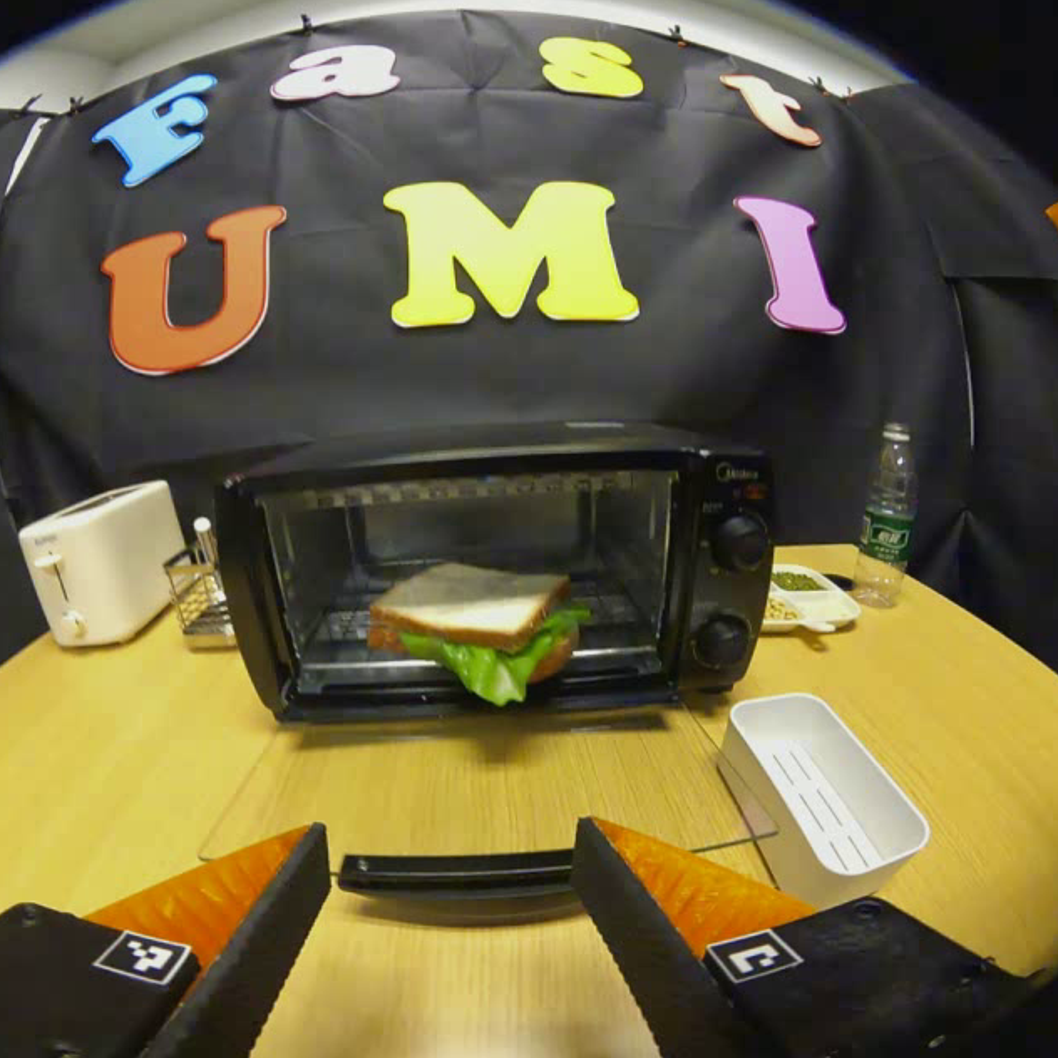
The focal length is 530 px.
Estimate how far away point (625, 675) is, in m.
0.340
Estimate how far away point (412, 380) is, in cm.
64.0
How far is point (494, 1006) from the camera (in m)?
0.168
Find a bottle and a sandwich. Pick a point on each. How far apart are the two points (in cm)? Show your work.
Bottle: at (891, 494), depth ~ 40.1 cm
Sandwich: at (482, 620), depth ~ 32.2 cm
Difference across the image ~ 45.3 cm
Depth difference = 40.1 - 32.2 = 7.9 cm
Distance = sqrt(difference across the image**2 + depth difference**2) = sqrt(45.3**2 + 7.9**2) = 46.0 cm
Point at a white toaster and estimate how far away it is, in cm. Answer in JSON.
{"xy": [102, 544], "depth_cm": 46.4}
